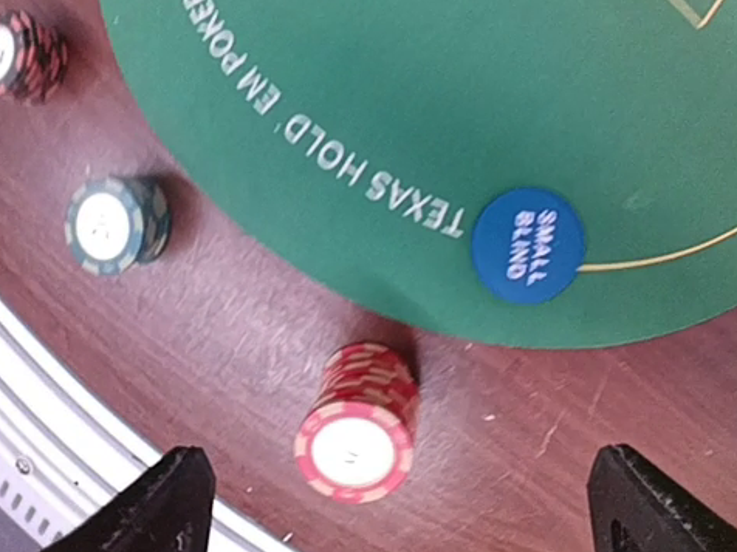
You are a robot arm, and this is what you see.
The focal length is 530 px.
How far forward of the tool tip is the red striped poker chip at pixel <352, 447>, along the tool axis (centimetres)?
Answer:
Roughly 5.3 centimetres
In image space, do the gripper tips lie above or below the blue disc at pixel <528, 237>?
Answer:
Below
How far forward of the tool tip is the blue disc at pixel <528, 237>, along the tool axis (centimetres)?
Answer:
Roughly 12.9 centimetres
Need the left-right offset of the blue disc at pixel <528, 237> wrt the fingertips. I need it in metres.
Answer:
Right: 0.054 metres
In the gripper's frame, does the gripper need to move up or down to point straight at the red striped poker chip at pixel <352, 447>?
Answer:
Down
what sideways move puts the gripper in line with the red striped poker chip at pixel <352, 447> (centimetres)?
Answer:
Left: 1.5 centimetres
